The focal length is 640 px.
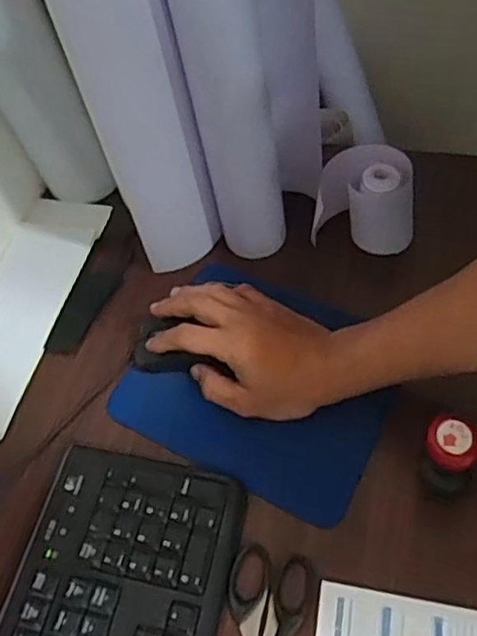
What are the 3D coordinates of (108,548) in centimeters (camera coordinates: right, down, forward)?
(-9.3, 16.2, 48.8)

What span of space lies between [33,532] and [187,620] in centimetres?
13.6

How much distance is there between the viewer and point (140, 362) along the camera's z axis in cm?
58.0

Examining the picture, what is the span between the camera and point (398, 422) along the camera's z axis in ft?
2.528

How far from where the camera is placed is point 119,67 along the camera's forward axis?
0.465m

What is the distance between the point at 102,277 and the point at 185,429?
19.8cm

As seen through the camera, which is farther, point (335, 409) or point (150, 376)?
point (150, 376)

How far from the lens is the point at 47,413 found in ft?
1.876

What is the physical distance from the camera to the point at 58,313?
2.052 ft

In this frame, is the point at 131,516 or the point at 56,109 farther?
the point at 56,109

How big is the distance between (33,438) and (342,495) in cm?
25.8

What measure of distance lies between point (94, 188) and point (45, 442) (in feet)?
0.887

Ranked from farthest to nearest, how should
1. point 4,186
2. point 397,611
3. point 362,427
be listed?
point 4,186
point 362,427
point 397,611

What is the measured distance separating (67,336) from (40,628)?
24.4cm

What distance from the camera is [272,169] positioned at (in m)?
0.578

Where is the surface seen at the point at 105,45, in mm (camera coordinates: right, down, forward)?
(-97, -198, 447)

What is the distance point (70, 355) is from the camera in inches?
23.96

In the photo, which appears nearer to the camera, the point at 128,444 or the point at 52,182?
the point at 128,444

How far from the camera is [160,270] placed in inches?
25.25

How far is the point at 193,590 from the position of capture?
469mm

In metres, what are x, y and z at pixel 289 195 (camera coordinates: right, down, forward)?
(0.054, -0.131, 0.672)

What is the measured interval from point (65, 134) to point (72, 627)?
0.410m

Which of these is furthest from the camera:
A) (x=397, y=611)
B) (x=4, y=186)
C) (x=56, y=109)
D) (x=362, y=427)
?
(x=4, y=186)
